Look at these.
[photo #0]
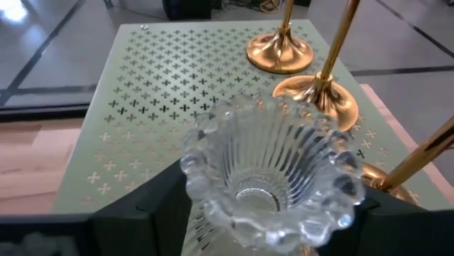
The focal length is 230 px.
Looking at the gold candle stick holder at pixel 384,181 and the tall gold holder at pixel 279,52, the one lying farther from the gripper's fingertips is the tall gold holder.
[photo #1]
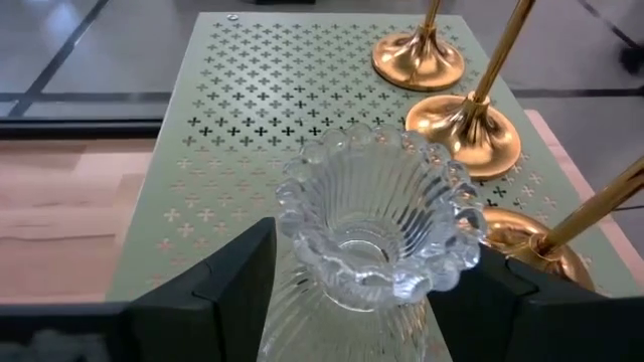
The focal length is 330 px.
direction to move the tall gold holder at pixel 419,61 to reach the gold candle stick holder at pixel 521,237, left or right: right
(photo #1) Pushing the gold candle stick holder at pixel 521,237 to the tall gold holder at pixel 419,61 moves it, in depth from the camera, farther
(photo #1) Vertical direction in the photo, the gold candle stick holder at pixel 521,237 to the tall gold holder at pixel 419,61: up.
